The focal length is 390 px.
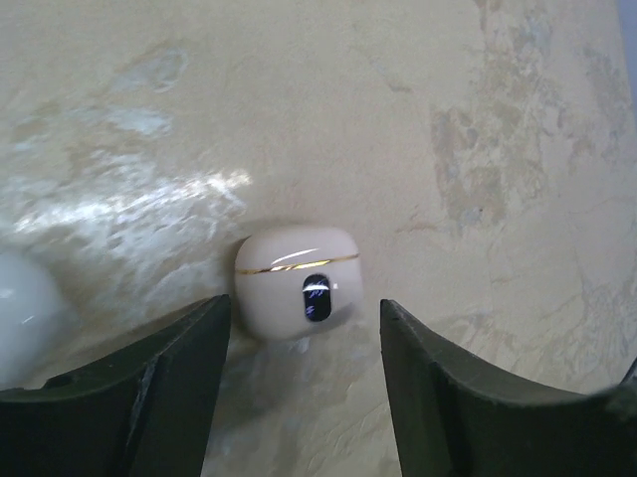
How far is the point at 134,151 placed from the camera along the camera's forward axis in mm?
137

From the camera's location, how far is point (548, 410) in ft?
0.139

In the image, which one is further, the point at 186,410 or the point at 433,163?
the point at 433,163

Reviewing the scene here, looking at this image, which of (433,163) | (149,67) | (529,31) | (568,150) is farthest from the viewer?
(568,150)

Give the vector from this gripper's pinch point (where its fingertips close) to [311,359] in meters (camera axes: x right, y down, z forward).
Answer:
(0.002, 0.029, 0.027)

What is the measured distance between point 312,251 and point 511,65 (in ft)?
0.814

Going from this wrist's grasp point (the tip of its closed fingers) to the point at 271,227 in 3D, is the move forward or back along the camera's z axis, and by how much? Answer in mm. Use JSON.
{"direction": "forward", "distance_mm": 19}

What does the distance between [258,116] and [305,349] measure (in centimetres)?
10.4

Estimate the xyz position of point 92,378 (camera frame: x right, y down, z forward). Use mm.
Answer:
(-43, 25, 70)

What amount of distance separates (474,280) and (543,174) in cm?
13.2

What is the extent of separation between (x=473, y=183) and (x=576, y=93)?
0.669 ft

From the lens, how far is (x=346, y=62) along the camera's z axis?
0.645ft

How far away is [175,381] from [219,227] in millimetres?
76

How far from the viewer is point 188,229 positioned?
0.480 feet

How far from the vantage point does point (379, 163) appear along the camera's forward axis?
0.677 ft

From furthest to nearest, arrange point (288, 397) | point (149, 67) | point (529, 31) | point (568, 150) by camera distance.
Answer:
point (568, 150)
point (529, 31)
point (288, 397)
point (149, 67)

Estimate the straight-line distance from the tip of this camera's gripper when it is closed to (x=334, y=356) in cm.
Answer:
4.8

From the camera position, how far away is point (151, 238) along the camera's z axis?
13.9 centimetres

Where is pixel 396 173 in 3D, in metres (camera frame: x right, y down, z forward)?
(0.040, -0.038, 0.214)

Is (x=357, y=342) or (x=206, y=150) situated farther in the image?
(x=357, y=342)

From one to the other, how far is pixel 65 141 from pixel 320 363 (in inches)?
5.22

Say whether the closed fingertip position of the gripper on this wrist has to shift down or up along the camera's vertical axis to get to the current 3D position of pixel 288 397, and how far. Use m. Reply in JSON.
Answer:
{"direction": "down", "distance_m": 0.043}

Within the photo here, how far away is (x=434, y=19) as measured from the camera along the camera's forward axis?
0.241m

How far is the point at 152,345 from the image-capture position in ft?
0.299

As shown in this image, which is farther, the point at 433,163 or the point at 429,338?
the point at 433,163

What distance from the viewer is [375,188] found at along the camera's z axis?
0.204m

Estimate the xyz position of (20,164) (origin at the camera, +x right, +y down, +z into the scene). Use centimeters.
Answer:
(-9.3, -2.4, 11.8)
